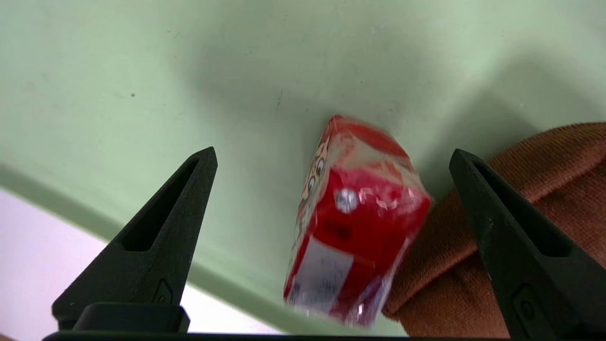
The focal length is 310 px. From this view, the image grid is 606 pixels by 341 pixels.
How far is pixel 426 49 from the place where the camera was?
148 mm

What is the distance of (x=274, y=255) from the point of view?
19.1cm

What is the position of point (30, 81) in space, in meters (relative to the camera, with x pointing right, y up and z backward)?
(-0.149, 0.049, -0.165)

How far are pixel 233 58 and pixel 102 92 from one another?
7.5cm

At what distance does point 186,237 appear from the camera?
91 mm

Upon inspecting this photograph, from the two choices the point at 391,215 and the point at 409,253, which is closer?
the point at 391,215

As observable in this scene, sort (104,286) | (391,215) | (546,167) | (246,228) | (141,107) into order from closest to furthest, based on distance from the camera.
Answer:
(104,286), (391,215), (546,167), (141,107), (246,228)

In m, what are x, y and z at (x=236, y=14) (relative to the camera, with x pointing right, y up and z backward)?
(-0.033, 0.076, -0.148)

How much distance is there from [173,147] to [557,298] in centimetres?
17.1

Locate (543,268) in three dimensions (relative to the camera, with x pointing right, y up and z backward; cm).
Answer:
(5.3, -2.1, -6.8)

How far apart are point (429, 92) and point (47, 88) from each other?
20.3 cm

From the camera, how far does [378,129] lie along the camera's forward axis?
0.518 feet

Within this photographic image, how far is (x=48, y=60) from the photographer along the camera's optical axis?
0.160 m

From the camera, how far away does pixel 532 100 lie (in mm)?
153

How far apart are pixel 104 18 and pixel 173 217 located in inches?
5.13

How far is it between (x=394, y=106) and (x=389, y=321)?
0.140 m

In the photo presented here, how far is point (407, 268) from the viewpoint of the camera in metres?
0.144

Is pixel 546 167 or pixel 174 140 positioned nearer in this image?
pixel 546 167

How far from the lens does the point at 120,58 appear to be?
158mm

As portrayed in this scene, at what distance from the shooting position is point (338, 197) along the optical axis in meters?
0.088

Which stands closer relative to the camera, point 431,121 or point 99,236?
point 431,121

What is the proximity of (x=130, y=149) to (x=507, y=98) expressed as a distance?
0.204m

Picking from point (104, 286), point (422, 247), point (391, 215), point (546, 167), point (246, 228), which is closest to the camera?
point (104, 286)
